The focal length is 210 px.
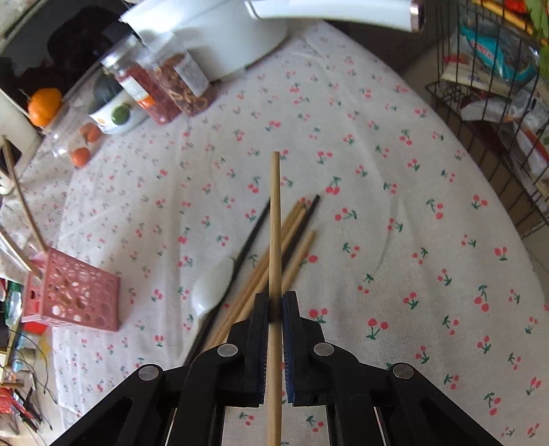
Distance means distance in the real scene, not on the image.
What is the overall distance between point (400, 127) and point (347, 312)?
17.8 centimetres

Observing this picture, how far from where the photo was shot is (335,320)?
168mm

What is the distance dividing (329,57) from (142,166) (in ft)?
1.000

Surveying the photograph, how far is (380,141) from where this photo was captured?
0.697 feet

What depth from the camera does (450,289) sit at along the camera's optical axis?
0.476 ft

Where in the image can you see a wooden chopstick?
(275,220)

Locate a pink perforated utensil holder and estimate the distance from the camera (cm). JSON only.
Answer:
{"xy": [74, 292], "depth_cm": 18.9}

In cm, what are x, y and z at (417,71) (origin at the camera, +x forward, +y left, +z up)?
(58.7, -44.3, 49.8)

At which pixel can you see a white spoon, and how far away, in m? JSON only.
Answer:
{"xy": [212, 285], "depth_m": 0.198}

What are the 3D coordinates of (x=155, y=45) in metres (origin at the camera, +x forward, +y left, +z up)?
(0.229, 0.152, 0.233)

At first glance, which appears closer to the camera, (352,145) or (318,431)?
(318,431)

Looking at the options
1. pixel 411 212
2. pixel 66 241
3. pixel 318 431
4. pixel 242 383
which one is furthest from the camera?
pixel 66 241

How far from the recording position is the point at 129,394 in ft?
0.177

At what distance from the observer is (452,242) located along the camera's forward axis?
0.156 meters

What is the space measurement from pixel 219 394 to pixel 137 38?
0.399 metres

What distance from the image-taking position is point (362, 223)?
0.624 feet

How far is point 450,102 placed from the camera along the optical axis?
0.306 meters

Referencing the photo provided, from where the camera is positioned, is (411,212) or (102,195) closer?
(411,212)

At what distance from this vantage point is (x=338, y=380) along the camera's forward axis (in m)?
0.064

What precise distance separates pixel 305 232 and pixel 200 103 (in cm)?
24.6
